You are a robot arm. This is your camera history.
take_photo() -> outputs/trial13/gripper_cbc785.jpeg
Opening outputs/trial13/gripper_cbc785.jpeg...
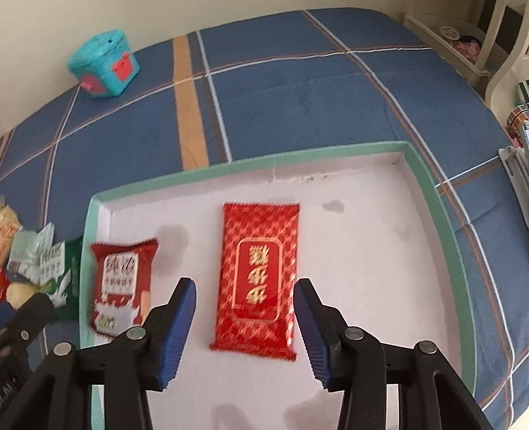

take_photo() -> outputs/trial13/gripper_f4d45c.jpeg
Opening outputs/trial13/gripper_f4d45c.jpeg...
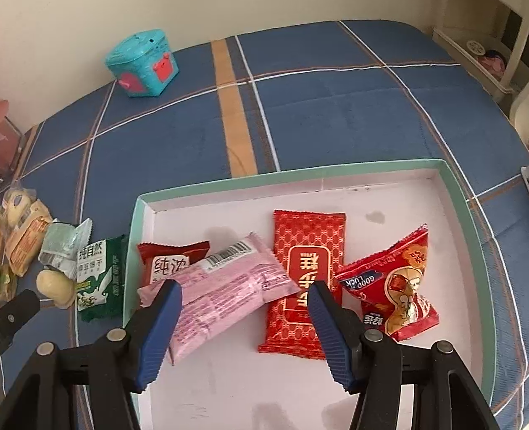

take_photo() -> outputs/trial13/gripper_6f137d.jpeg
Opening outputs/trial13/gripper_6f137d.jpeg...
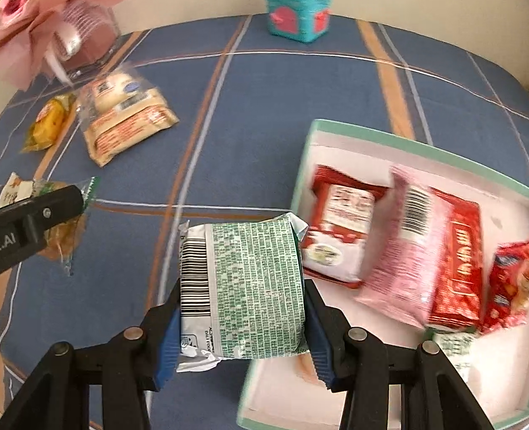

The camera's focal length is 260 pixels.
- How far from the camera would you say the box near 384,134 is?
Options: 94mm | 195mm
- 195mm
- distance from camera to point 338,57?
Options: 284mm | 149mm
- 284mm
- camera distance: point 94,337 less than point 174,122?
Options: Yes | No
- Yes
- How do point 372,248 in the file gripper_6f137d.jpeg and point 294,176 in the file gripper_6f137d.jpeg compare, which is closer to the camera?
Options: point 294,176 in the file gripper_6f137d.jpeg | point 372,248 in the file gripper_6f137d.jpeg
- point 372,248 in the file gripper_6f137d.jpeg
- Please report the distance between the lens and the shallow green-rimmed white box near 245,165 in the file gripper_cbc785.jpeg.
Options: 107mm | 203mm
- 203mm
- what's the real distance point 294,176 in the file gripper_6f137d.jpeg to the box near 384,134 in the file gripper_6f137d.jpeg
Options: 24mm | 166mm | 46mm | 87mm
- 87mm
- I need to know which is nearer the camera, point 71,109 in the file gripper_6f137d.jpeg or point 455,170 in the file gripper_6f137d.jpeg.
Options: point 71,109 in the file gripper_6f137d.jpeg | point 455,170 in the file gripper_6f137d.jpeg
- point 455,170 in the file gripper_6f137d.jpeg
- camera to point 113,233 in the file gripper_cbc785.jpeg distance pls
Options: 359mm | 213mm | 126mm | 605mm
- 213mm
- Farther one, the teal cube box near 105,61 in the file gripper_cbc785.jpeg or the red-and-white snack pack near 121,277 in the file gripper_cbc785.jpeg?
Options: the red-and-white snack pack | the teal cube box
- the teal cube box
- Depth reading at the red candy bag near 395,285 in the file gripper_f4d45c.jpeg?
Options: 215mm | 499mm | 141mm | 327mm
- 141mm
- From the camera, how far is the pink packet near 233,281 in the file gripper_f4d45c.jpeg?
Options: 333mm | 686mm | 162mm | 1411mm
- 162mm
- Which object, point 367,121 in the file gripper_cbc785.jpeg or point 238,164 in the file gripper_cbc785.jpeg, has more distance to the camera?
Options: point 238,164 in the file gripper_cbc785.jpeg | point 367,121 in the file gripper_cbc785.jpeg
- point 367,121 in the file gripper_cbc785.jpeg
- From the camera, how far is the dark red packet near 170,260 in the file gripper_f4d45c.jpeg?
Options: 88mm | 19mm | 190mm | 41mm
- 190mm
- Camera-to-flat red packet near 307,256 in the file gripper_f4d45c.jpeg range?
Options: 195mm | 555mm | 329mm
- 195mm
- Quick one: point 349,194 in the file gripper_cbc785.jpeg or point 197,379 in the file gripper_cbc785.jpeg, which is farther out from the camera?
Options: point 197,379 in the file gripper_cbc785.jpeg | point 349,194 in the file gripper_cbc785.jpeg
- point 349,194 in the file gripper_cbc785.jpeg
